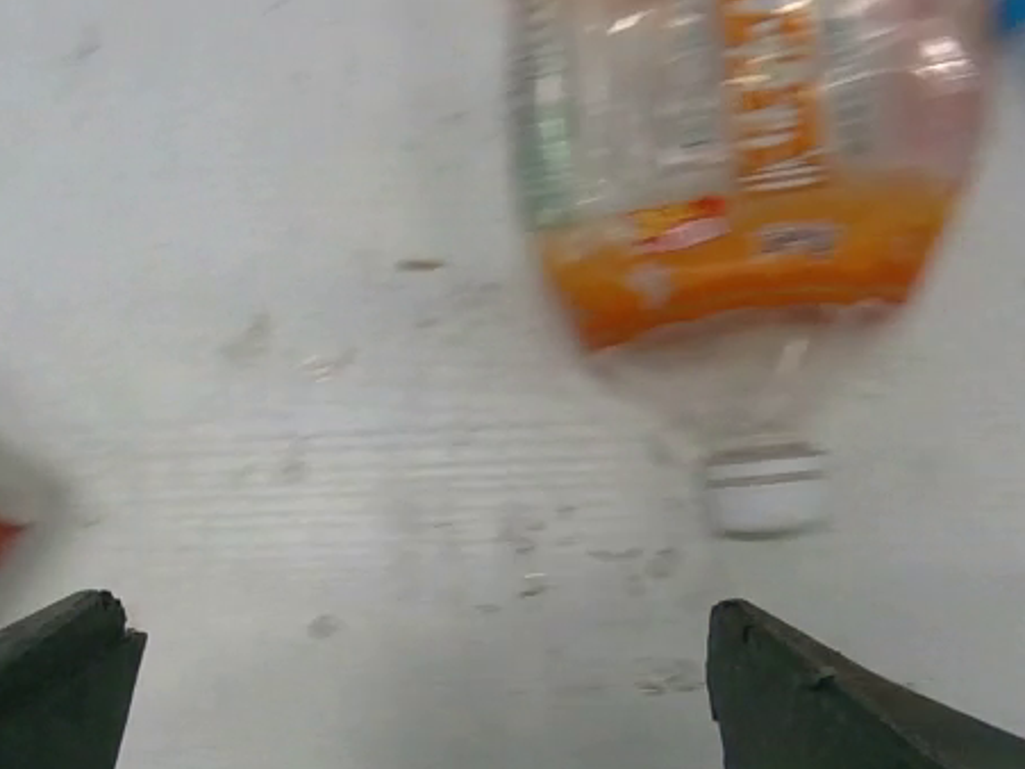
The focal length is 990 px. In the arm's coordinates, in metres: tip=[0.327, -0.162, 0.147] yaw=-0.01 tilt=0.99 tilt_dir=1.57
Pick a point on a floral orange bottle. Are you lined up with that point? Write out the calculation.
Floral orange bottle: pixel (744, 76)
Going straight down, the gripper lands at: (443, 610)
Gap right in the image ≈ 0.077 m
Gap up in the image ≈ 0.136 m
Image right, in the arm's axes = (cos(yaw), sin(yaw)) = (cos(-0.01), sin(-0.01)) = (1.000, -0.010)
Image up, in the arm's axes = (-sin(yaw), cos(yaw)) = (0.010, 1.000)
Move = gap right * image right + gap up * image up = 0.077 * (1.000, -0.010) + 0.136 * (0.010, 1.000) = (0.078, 0.135) m
Goal = tip + move = (0.327, -0.162) + (0.078, 0.135) = (0.405, -0.027) m
Length of the move = sqrt(0.078^2 + 0.135^2) = 0.156 m
Lined up (within 0.02 m)? 0.156 >= 0.02, so no
